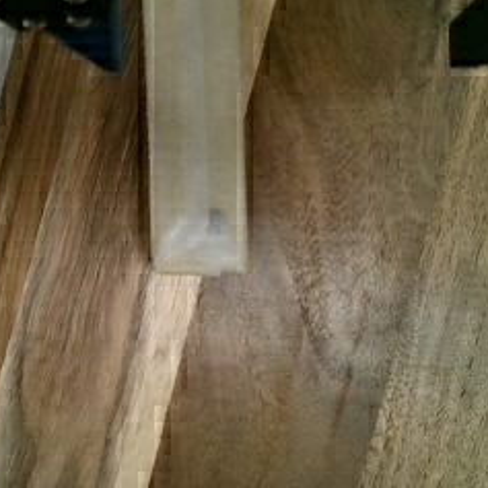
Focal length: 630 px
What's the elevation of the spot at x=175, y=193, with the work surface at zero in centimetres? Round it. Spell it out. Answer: Four centimetres
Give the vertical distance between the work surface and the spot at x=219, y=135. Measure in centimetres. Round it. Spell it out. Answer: Four centimetres
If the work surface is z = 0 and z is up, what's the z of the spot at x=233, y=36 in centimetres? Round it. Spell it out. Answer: Four centimetres
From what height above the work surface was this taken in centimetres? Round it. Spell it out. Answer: Twenty-four centimetres
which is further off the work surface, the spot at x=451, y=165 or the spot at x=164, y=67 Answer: The spot at x=164, y=67
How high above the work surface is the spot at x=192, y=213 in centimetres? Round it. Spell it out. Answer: Four centimetres
